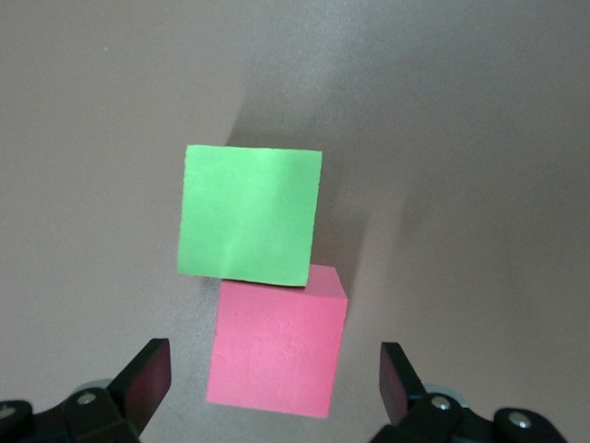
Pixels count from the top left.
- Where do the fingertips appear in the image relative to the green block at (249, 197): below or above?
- below
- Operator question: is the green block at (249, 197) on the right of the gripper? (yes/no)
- no
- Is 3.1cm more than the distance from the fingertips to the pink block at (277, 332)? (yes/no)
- yes
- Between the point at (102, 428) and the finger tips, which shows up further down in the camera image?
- the point at (102, 428)
